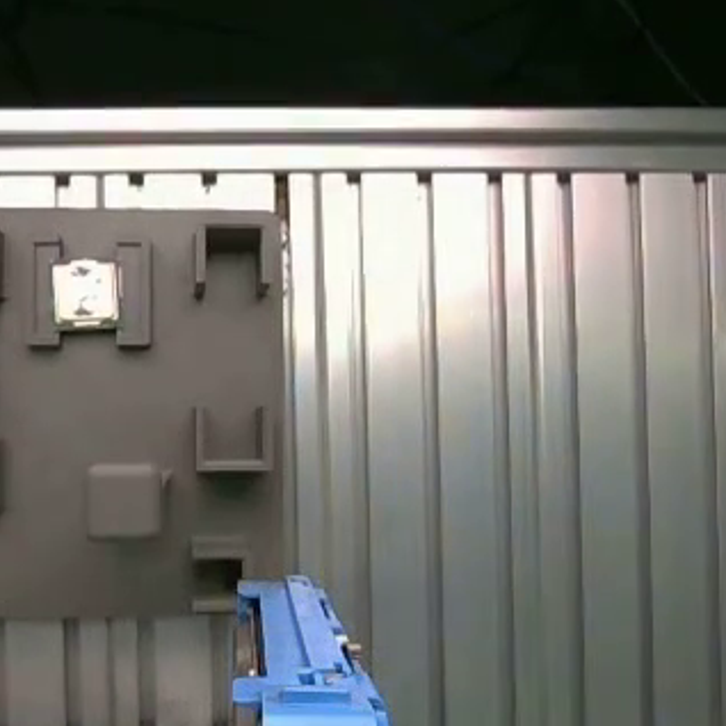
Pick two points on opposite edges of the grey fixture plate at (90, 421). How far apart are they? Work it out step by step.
Real size: about 21.7 cm
Opposite edges: (87, 211), (87, 617)
Size in the image = 617 - 211 = 406 px
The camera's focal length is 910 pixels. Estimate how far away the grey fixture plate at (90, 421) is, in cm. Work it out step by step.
Distance = focal length * real size / size in the image = 910 * 21.7 / 406 = 48.6 cm
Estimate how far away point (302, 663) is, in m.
0.173
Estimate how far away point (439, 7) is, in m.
1.351
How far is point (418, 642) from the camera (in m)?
0.498
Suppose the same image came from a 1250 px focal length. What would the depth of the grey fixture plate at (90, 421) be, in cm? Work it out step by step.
Distance = focal length * real size / size in the image = 1250 * 21.7 / 406 = 66.8 cm
